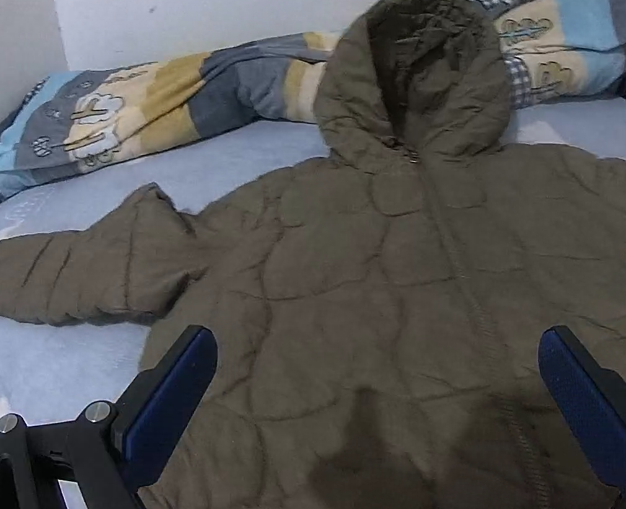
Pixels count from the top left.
- Roughly how far is the spot at pixel (479, 248) from the spot at pixel (532, 308) in the actual scene?
[1] 34.0 cm [2] 7.6 cm [3] 71.9 cm [4] 16.1 cm
- [2] 7.6 cm
- I want to know how far the spot at pixel (128, 216) is from the spot at pixel (296, 400).
[1] 11.6 cm [2] 26.5 cm [3] 17.5 cm
- [2] 26.5 cm
- Ranking the spot at pixel (387, 182) and the spot at pixel (479, 248) by distance from the camera, which comes out farther?
[1] the spot at pixel (387, 182) [2] the spot at pixel (479, 248)
- [1] the spot at pixel (387, 182)
- Tell me: the spot at pixel (128, 216) or the spot at pixel (290, 335), which is nearer the camera?
[1] the spot at pixel (290, 335) [2] the spot at pixel (128, 216)
- [1] the spot at pixel (290, 335)
